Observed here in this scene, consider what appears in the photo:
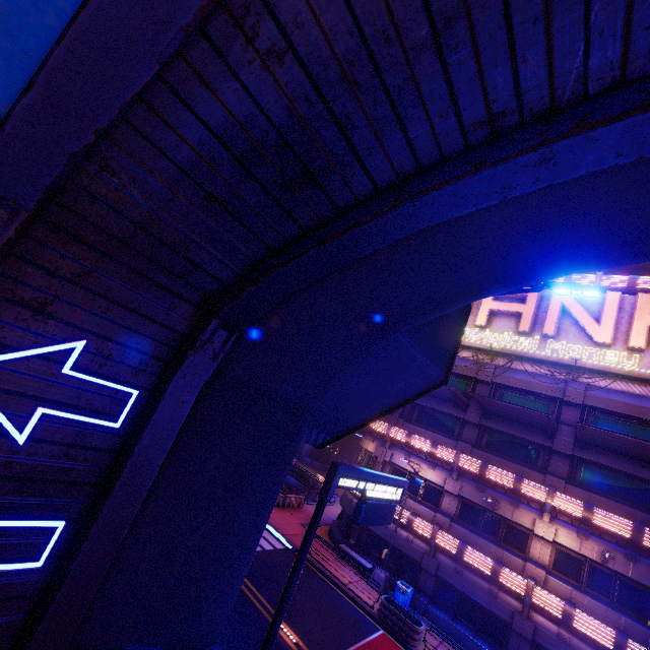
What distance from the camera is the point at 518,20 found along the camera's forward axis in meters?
1.92

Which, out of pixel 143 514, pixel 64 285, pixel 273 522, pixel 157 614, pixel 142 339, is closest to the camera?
pixel 64 285

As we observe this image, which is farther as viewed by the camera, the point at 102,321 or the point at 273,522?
the point at 273,522

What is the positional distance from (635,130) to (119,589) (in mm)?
6448

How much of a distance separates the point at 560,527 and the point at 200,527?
20823 mm

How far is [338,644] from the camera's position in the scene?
545 inches

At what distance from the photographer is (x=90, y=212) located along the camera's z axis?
2.81 metres

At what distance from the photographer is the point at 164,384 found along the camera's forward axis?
3648 mm

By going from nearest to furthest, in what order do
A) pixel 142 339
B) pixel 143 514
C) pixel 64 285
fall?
1. pixel 64 285
2. pixel 142 339
3. pixel 143 514

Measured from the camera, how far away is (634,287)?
64.5 ft

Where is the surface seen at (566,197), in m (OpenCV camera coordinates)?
(2.58, -1.36, 3.47)

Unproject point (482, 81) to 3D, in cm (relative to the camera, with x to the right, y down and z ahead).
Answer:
(107, -165, 220)

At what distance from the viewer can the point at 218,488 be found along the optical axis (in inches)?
184

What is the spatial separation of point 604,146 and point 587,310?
23.0 m

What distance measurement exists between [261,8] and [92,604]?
575 cm

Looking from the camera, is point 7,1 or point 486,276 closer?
point 7,1

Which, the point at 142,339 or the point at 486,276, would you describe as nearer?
the point at 142,339

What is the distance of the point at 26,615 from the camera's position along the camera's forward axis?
10.3ft

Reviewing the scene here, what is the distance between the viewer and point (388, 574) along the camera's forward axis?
20.0 m

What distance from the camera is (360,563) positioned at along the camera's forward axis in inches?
867

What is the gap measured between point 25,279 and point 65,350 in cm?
71

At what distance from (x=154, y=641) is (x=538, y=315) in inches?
958

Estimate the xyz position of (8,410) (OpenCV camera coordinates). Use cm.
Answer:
(-276, 75, 284)
